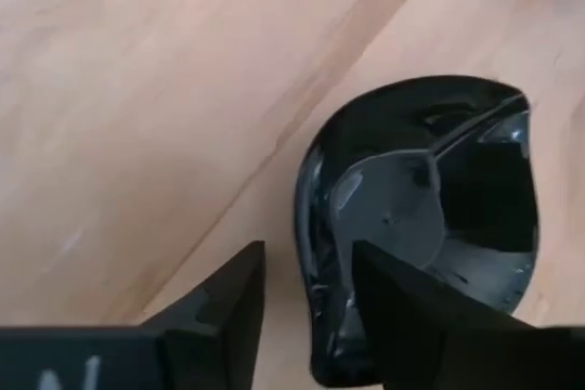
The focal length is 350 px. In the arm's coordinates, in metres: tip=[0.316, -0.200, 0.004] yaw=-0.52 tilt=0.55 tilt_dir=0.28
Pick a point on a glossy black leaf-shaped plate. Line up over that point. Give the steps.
Glossy black leaf-shaped plate: pixel (418, 206)
Going straight down, the gripper lands at: (311, 259)
Error right in the picture ~ 0.023 m
Error up in the picture ~ 0.017 m
Picture right, in the arm's axes = (cos(yaw), sin(yaw)) = (cos(-0.52), sin(-0.52)) = (0.868, -0.497)
Picture up, in the arm's axes = (-sin(yaw), cos(yaw)) = (0.497, 0.868)
Move = error right * picture right + error up * picture up = 0.023 * (0.868, -0.497) + 0.017 * (0.497, 0.868) = (0.028, 0.003) m
New position = tip + move = (0.316, -0.200) + (0.028, 0.003) = (0.344, -0.197) m
Distance to move = sqrt(0.028**2 + 0.003**2) = 0.028 m
Lined up before moving (within 0.02 m)? 0.028 >= 0.02, so no
